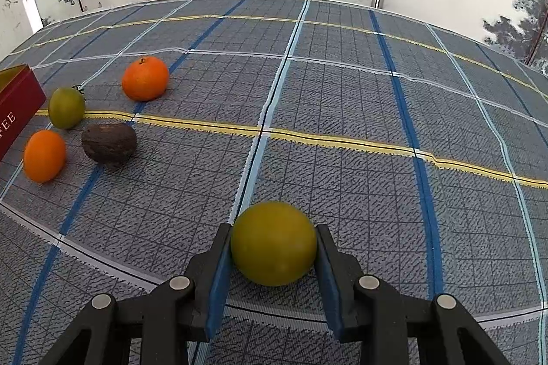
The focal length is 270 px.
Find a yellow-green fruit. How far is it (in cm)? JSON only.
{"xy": [273, 236], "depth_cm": 9.7}
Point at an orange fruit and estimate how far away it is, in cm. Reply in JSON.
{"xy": [44, 150], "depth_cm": 13.3}
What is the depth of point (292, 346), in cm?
9.4
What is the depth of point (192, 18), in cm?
32.5
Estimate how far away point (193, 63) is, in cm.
23.5
